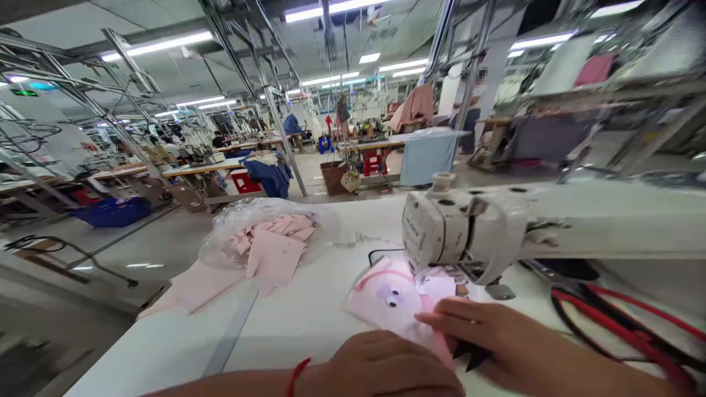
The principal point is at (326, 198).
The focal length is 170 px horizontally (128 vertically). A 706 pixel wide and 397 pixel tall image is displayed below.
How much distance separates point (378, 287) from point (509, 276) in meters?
0.21

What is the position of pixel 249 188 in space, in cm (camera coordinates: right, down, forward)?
(-118.9, -20.3, 266.4)

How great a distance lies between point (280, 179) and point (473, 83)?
2.00 metres

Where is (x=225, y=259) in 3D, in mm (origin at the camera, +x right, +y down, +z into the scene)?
(-220, 175, 374)

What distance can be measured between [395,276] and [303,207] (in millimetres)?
292

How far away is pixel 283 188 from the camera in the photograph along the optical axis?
5.920 ft

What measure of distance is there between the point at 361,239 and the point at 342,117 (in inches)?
55.71

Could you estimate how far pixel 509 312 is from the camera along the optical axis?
180 millimetres

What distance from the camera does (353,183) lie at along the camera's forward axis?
1.74m

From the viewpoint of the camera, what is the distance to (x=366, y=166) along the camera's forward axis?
222.8 centimetres

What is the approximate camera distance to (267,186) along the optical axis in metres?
1.86

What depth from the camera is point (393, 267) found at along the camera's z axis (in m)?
0.30

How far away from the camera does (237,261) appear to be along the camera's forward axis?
366mm

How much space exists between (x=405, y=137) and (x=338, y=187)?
927 mm

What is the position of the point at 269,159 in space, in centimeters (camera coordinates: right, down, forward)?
(-55.9, -51.3, 169.7)

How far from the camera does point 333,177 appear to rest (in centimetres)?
196.0

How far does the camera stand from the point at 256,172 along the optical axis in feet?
5.52
